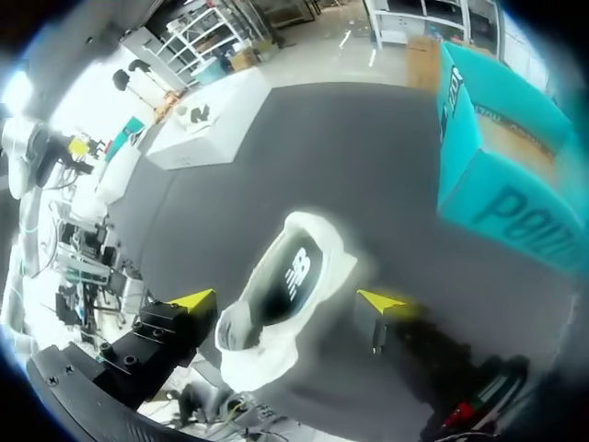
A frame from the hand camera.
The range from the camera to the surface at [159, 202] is 53.9 centimeters.
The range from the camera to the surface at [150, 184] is 63.3 centimeters.
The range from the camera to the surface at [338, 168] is 31.3 centimeters.
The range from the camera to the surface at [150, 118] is 304.5 centimeters.
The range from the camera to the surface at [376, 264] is 24.1 centimeters.
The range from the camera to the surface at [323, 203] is 30.3 centimeters.
